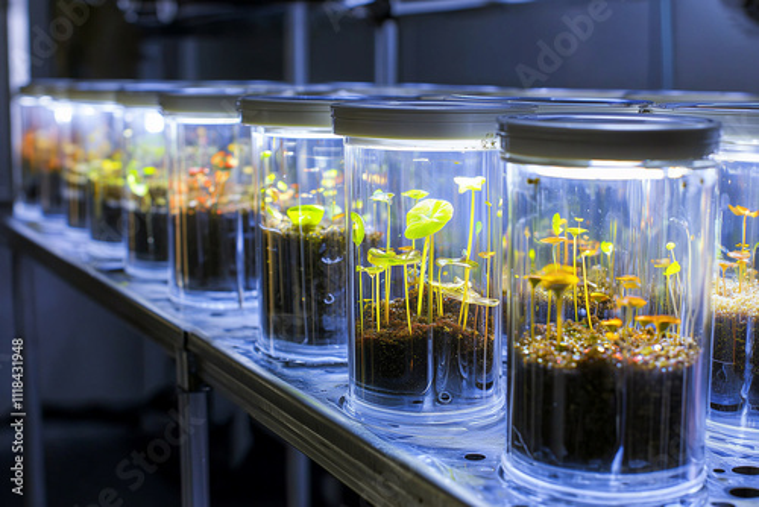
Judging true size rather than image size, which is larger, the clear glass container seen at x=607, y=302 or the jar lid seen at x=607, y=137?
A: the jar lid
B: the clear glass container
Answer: B: the clear glass container
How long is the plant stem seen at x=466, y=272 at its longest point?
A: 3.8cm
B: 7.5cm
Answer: B: 7.5cm
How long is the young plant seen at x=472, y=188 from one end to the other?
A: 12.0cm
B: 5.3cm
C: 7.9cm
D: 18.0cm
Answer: C: 7.9cm
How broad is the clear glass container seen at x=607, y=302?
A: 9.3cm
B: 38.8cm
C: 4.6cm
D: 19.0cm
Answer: A: 9.3cm
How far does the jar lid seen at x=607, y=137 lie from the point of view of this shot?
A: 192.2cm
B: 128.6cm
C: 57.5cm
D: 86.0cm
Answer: C: 57.5cm
